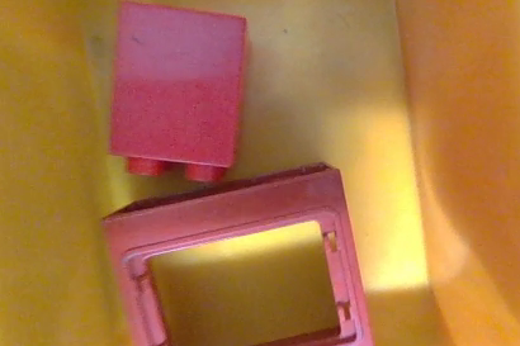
How much jaw opening does the red cube seen at 180,57 require? Answer in inches. Tell me briefly. Answer: 1.2 inches or so.
Give an estimate of the distance between the yellow bin seen at 409,17 and the red cube seen at 180,57. Answer in inches. Tell me briefly. Answer: About 2.7 inches, straight-line.
The yellow bin seen at 409,17 or the red cube seen at 180,57, which one's closer? Answer in a sentence. Answer: Pretty sure it's the red cube.
